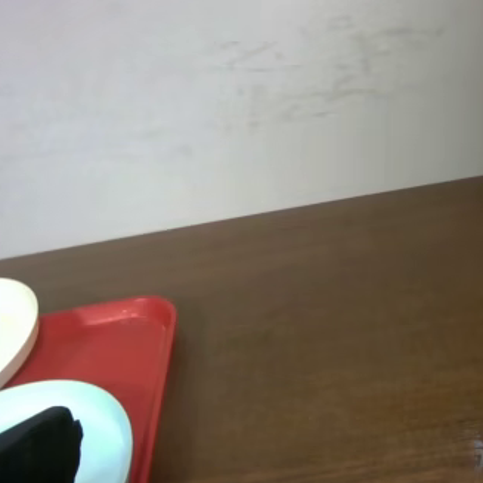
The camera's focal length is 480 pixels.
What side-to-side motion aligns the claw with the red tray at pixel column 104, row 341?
left by 17.9 cm
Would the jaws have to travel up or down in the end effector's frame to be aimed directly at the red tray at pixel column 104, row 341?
down
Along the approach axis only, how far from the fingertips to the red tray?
28.1 cm
